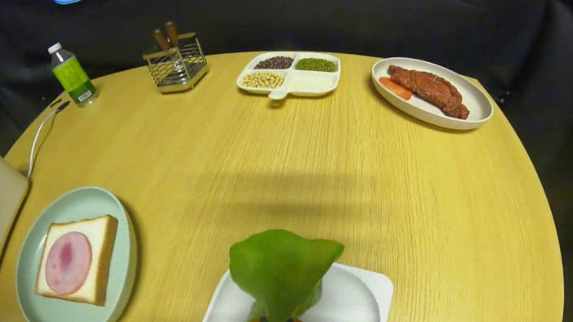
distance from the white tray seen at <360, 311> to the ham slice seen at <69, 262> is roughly 30 cm
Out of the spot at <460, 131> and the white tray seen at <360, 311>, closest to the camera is the white tray seen at <360, 311>.
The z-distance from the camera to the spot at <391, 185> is 27 cm.
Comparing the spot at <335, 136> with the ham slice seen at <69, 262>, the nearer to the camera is the ham slice seen at <69, 262>.
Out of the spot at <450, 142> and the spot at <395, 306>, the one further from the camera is the spot at <450, 142>.
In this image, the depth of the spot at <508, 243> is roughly 20 cm.
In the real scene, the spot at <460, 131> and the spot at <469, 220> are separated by 17 cm, point to point.
